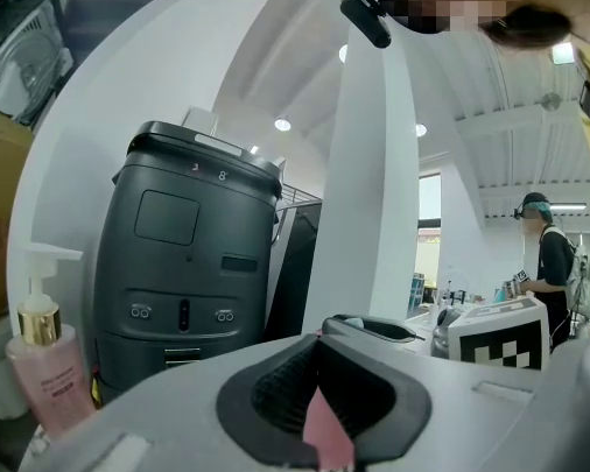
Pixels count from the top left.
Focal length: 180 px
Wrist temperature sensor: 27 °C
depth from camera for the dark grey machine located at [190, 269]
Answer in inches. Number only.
17.1
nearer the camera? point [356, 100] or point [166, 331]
point [166, 331]
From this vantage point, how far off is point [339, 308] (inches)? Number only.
16.1
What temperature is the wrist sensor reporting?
The wrist sensor reports 27 °C.
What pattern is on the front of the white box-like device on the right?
It has a black and white pattern of squares, like a marker.
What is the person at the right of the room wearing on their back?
A light-coloured backpack.
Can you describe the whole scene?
This is a bright indoor room with white walls, a white pillar and a high ceiling with lights. A gripper fills the bottom of the view, with a big dark machine and a pink pump bottle to the left. On the right, a person in dark clothes and a cap stands near a table with various items on it.
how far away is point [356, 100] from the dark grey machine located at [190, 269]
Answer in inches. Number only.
29.6
